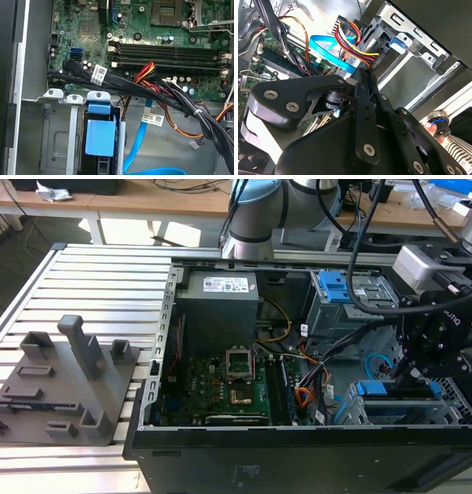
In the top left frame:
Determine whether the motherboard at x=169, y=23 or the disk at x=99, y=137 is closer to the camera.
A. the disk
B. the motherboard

A.

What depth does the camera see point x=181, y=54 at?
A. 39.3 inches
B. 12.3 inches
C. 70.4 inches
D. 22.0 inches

B.

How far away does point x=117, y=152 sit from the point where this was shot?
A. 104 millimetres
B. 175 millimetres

B.

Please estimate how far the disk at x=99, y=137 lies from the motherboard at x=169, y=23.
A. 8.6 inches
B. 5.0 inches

A.

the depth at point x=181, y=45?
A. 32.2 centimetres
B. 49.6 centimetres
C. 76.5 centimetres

A.

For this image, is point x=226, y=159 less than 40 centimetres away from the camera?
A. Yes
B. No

A.

